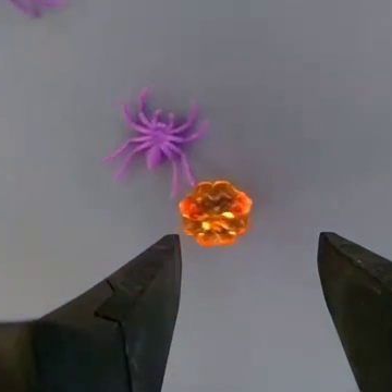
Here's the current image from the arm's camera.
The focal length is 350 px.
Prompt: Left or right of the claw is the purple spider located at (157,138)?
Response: left

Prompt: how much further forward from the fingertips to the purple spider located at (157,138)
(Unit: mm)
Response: 16 millimetres

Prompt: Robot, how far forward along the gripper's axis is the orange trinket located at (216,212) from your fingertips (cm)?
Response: 1.2 centimetres

